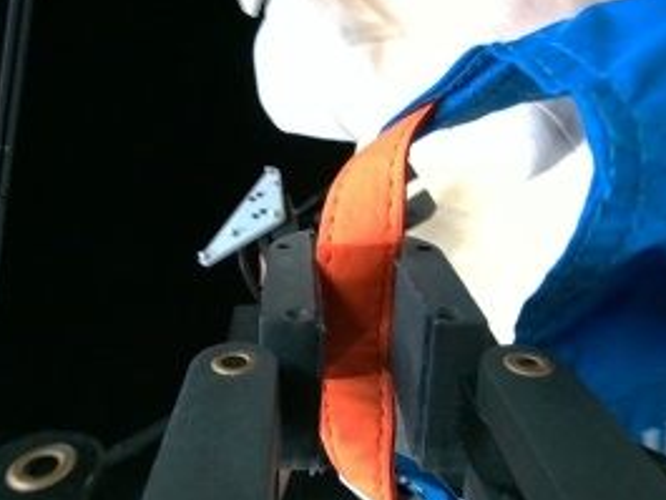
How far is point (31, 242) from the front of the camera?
3.458 ft

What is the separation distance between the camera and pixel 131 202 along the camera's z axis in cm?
113.2

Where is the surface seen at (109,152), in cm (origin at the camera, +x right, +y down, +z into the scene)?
(-45.8, -20.0, 108.9)

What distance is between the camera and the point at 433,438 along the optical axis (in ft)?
0.268

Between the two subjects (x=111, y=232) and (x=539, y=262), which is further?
(x=111, y=232)

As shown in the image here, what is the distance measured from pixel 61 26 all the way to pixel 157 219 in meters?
0.417

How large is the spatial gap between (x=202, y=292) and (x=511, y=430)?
4.037 feet

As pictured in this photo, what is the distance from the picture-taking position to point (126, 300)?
46.06 inches

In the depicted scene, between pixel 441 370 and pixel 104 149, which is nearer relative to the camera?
pixel 441 370

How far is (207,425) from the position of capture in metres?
0.061

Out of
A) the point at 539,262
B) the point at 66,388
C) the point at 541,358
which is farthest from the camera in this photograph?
the point at 66,388

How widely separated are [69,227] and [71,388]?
0.353m

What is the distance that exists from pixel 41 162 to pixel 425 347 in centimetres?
113.0

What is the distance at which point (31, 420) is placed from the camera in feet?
3.692

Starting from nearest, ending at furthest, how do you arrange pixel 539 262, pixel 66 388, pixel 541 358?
pixel 541 358 → pixel 539 262 → pixel 66 388

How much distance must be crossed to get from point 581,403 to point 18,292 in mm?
1198

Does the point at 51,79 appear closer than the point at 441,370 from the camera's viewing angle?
No

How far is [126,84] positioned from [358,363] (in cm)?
112.0

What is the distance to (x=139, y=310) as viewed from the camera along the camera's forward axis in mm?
1189

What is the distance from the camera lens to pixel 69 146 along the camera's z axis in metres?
1.050

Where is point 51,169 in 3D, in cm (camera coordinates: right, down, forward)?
(-55.6, -15.9, 104.4)

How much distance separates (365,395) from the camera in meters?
0.100

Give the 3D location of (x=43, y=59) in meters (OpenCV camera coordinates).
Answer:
(-0.546, -0.361, 0.993)
